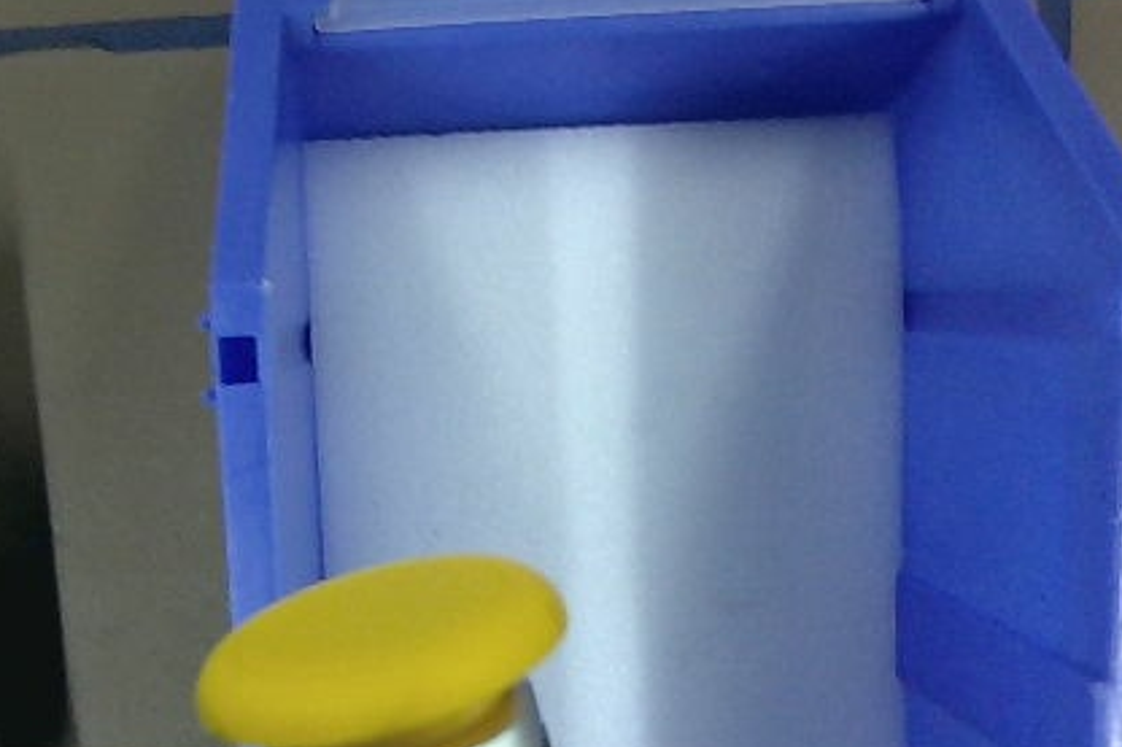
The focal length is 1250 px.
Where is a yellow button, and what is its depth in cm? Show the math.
Location: (376, 664)
Edge pixels: (202, 709), (565, 618)
Apparent size = √((565 − 202)² + (709 − 618)²) = 374 px
True size ≈ 4.4 cm
Distance from the camera = focal length × true size ÷ apparent size = 1250 × 4.4 ÷ 374 = 14.7 cm
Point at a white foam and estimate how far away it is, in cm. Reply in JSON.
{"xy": [608, 346], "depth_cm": 37.1}
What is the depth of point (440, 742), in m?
0.141
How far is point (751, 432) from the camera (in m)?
0.373
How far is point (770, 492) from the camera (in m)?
0.375
